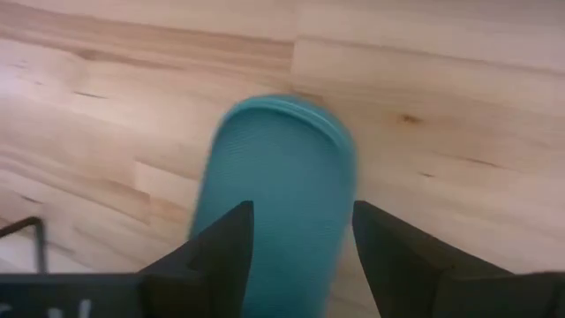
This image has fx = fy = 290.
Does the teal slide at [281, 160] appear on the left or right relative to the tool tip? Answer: From what I can see, left.
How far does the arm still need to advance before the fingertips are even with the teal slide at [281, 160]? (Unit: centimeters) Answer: 5.3 cm forward.
